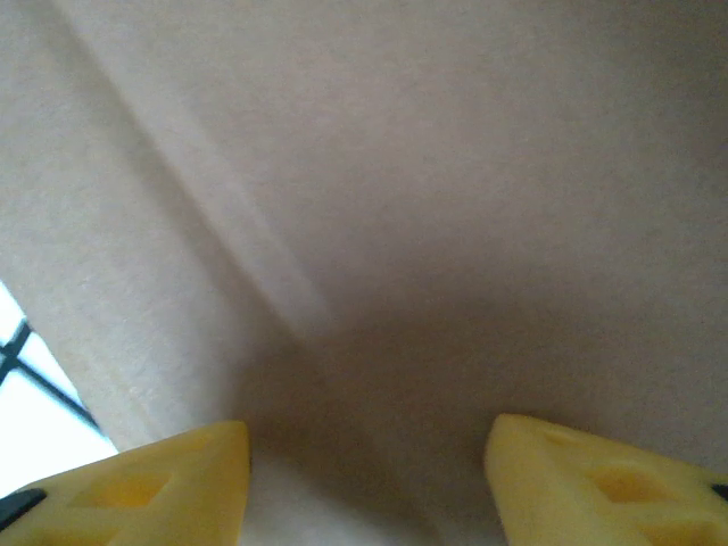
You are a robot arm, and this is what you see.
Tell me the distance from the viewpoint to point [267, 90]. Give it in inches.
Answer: Somewhere near 3.7 inches.
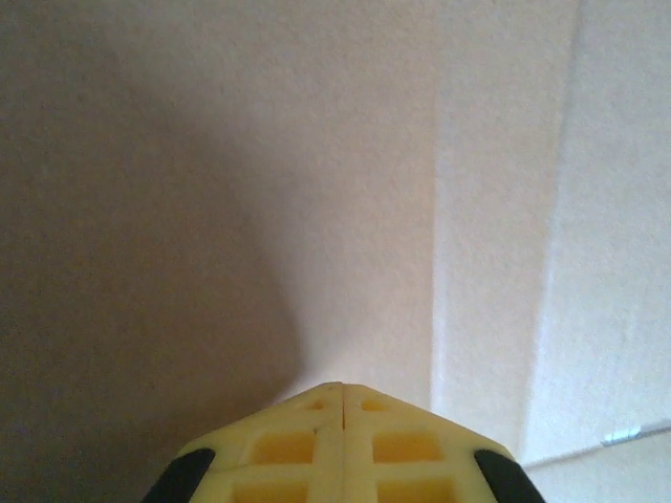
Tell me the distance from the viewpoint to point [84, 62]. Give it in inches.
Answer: Somewhere near 2.5 inches.
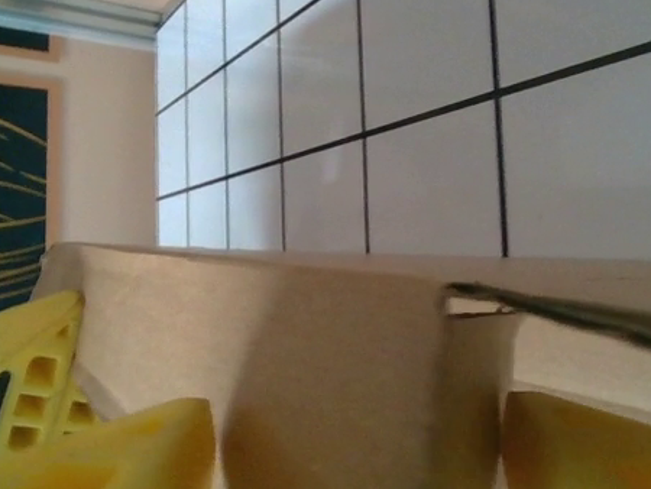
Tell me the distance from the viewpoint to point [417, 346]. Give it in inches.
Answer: Somewhere near 2.6 inches.
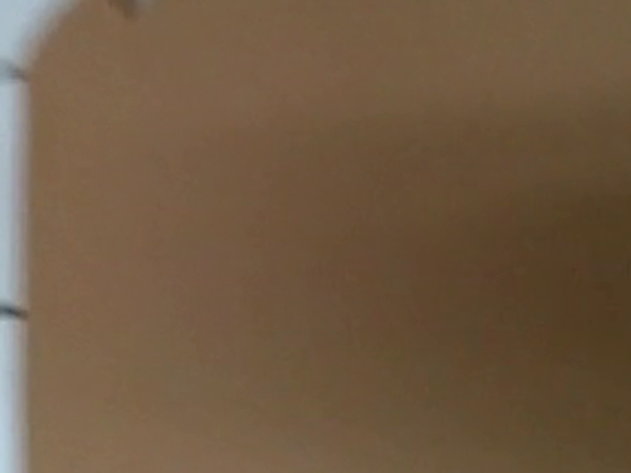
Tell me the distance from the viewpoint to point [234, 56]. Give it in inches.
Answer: Somewhere near 11.8 inches.
